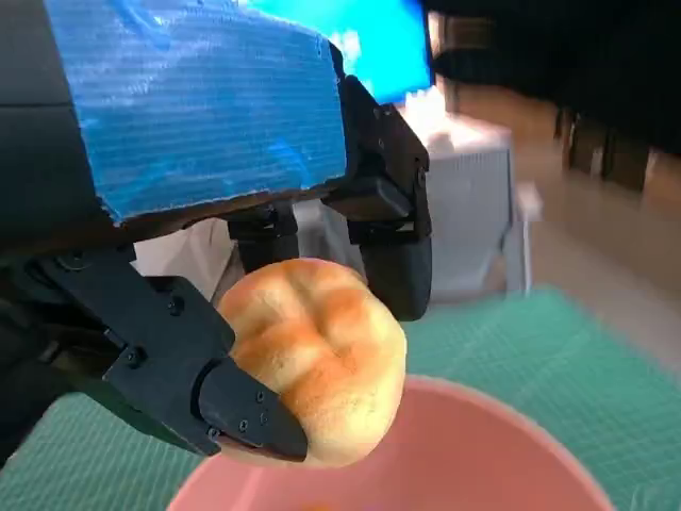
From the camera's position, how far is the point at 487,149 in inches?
38.35

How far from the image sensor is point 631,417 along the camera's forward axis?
317 millimetres

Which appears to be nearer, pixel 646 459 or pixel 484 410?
pixel 484 410

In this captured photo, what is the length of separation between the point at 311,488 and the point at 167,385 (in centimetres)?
20.6

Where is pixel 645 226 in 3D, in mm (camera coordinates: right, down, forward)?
(1653, -172, 2230)

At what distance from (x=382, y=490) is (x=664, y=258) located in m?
2.199

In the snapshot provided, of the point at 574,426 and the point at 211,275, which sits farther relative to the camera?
the point at 211,275

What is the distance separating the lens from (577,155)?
9.675 ft

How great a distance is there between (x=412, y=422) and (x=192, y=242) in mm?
1904

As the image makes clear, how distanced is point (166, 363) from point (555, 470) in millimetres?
191

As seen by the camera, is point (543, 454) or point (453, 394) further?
point (453, 394)

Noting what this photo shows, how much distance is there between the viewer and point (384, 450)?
262 millimetres

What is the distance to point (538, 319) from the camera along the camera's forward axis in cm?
45.7

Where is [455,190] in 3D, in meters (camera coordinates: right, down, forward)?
(0.284, -0.166, 1.016)

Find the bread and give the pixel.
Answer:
(319, 359)

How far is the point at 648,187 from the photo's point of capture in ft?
7.959

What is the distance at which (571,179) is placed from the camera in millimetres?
3127

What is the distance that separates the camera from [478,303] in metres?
0.508
